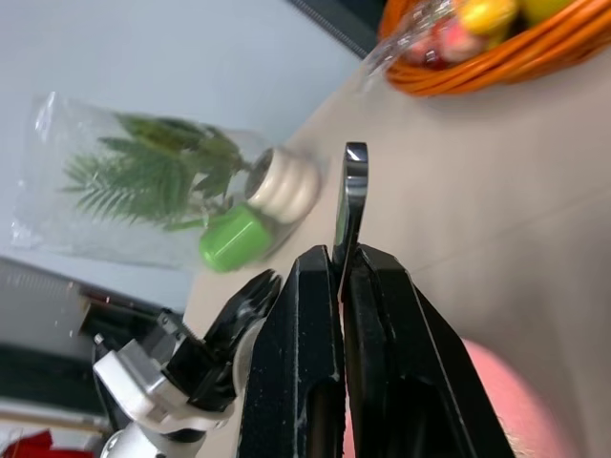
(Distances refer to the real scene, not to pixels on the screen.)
Query: Distance from pixel (343, 48) to pixel (474, 269)?
Result: 602 mm.
Query: Say the depth of pixel (108, 115).
Result: 383 mm.
Query: How far is pixel (31, 229) from pixel (196, 191)?
Result: 173 mm.
Query: I'd like to know the distance between pixel (108, 115) and pixel (305, 289).
Result: 392 mm.
Query: pixel (305, 289) further than 30 mm from cam
(Y/N)
Result: Y.
Query: Tell me how far into the scene pixel (343, 48) sits, measured from the camera.
Result: 731 mm.
Query: Now determine: pixel (474, 269) or pixel (196, 191), which is farther from the camera?
Result: Pixel (196, 191).
Query: Where along the depth axis is pixel (31, 229), counting from the camera?
Result: 383 mm.
